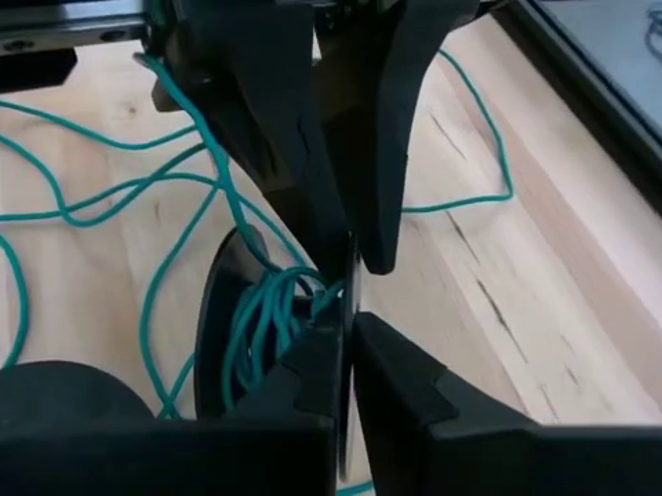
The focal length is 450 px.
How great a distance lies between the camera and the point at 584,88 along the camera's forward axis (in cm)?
28.4

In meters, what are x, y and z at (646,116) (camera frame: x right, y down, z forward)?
(0.185, -0.078, 0.272)

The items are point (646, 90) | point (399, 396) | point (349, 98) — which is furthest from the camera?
point (646, 90)

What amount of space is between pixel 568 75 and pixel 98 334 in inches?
12.03

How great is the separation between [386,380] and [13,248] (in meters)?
0.163

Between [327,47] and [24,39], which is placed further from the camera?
[327,47]

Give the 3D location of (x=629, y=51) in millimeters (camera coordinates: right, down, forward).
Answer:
(1223, -807, 1892)

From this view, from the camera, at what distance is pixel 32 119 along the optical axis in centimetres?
19.6

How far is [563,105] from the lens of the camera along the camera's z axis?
0.951ft

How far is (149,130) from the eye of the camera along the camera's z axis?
0.681ft

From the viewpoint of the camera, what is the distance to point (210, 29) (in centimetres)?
10.0

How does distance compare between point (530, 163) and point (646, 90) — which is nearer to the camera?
point (530, 163)

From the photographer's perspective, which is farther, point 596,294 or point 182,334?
point 596,294

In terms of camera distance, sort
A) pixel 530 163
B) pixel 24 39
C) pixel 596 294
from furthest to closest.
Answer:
pixel 530 163
pixel 596 294
pixel 24 39

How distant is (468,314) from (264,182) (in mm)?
112

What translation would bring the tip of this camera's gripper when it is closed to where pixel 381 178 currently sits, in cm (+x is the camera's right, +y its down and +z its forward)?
(1.1, -4.1, 3.0)

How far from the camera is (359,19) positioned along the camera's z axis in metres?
0.133

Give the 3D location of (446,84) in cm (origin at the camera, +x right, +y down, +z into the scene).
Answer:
(6.9, -9.9, 27.5)

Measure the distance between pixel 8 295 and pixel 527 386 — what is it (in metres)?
0.204

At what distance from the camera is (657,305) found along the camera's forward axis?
22.2 centimetres

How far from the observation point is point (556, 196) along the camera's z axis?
0.246 meters

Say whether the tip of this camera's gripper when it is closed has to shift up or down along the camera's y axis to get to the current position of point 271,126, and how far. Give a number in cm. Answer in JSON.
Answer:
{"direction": "up", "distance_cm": 5.2}

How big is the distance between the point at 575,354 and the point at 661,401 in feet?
0.127

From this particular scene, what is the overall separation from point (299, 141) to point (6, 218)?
131 millimetres

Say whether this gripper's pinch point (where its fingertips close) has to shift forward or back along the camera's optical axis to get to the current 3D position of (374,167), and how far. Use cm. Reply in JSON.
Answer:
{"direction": "forward", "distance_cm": 2.9}

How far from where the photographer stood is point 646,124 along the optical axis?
10.55 inches

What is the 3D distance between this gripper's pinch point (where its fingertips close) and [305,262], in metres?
0.084
